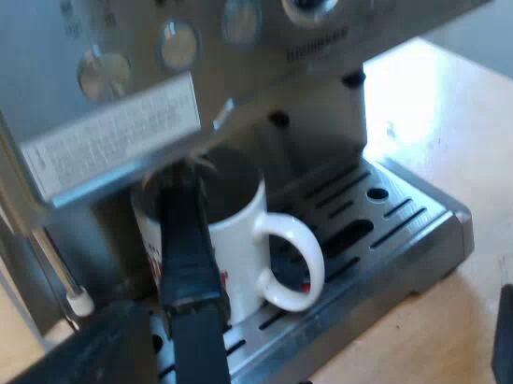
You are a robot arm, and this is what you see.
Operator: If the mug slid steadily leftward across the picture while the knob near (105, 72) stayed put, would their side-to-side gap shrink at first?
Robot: Yes
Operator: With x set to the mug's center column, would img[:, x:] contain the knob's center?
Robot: No
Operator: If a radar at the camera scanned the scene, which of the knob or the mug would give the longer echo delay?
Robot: The mug
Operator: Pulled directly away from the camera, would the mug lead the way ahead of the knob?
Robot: Yes
